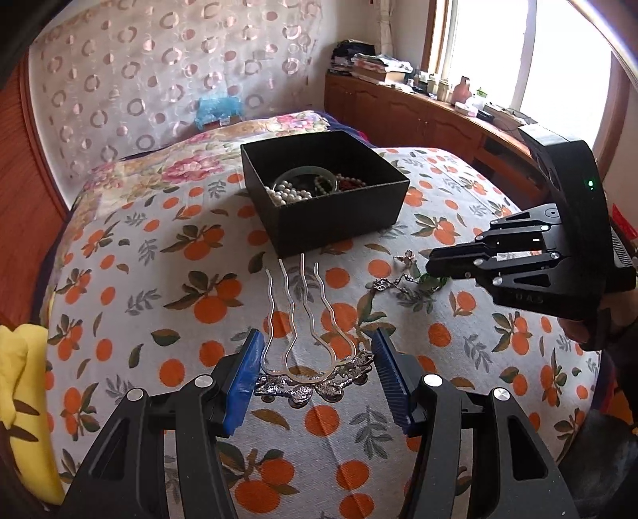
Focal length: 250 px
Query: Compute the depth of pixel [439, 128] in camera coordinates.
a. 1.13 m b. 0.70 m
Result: a
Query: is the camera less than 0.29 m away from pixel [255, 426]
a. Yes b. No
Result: a
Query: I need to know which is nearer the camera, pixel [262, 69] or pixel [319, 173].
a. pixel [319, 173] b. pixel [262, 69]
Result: a
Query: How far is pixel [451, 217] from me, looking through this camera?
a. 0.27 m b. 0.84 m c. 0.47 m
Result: a
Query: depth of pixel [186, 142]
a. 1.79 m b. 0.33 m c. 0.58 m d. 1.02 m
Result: d
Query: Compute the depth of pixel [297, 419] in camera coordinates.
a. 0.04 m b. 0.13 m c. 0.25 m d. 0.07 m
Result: b
